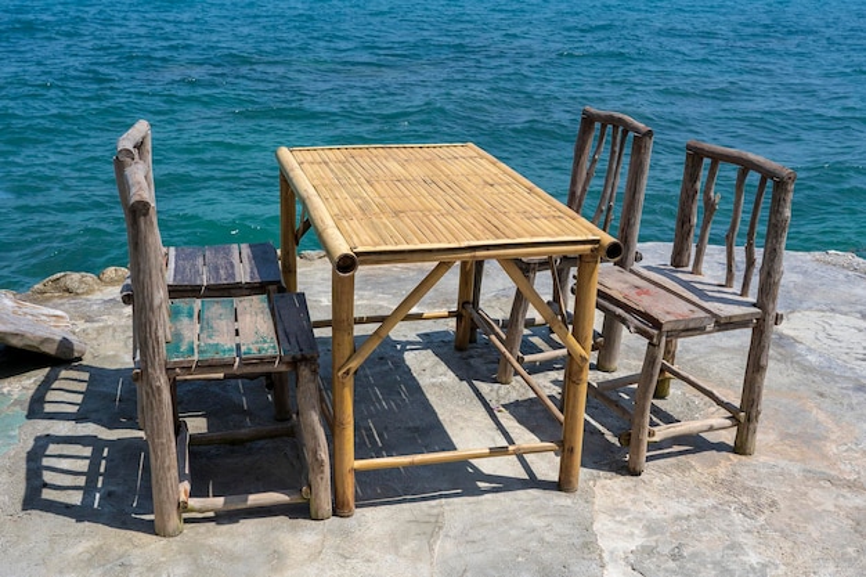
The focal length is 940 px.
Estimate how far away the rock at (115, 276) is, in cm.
757.8
